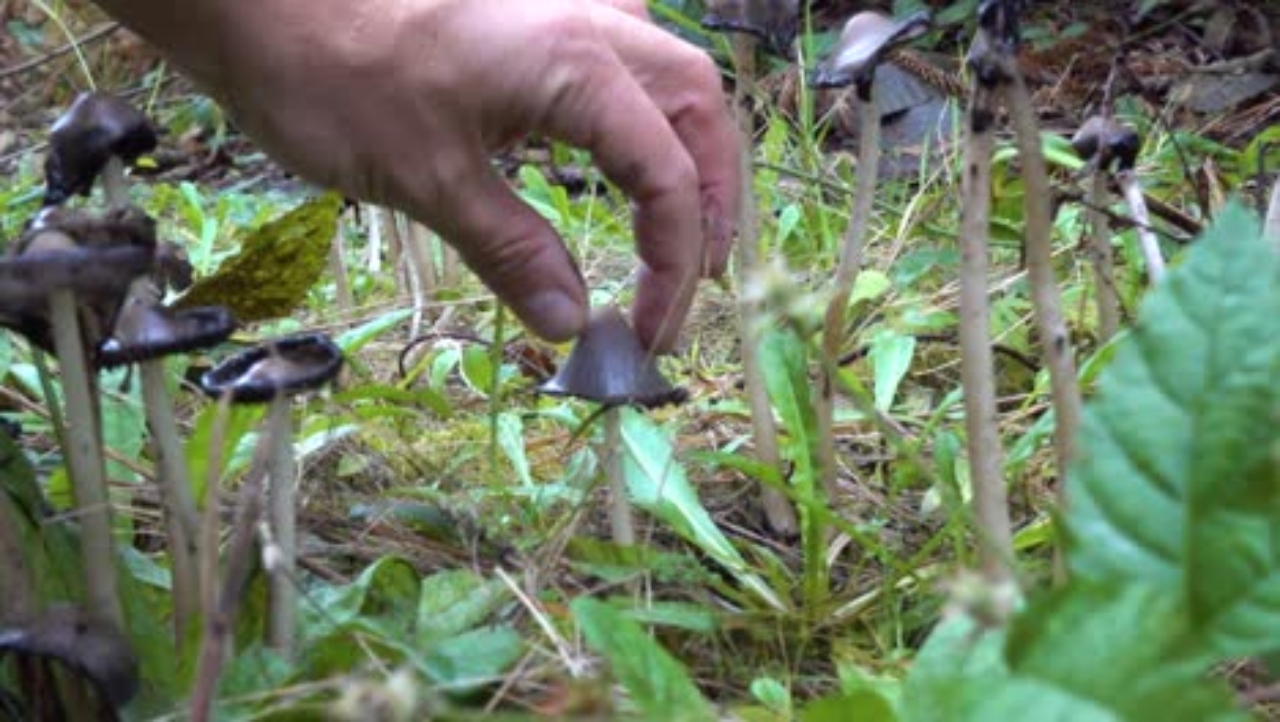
Of the small black mushroom at (277, 441) and the broad green leaf at (676, 499), the one farther from the camera is the broad green leaf.
Looking through the camera, the surface at (12, 272) is about 0.51 metres away.
As the crow flies, the small black mushroom at (277, 441) to the broad green leaf at (676, 499) is 0.16 metres.
The estimated distance from the surface at (608, 105) to the surface at (1259, 594) is 0.26 metres.
The z-distance from the camera to the surface at (1259, 594) is 0.43 metres.
Seen from the camera, the surface at (608, 105) lies at a depth of 0.63 metres.
